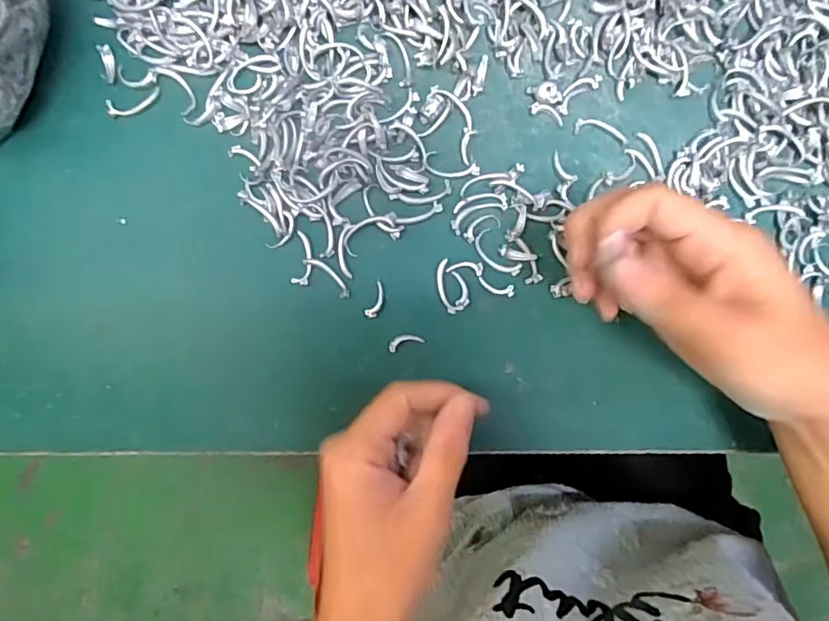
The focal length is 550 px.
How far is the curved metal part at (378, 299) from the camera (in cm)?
30.0
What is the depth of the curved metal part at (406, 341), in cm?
30.1
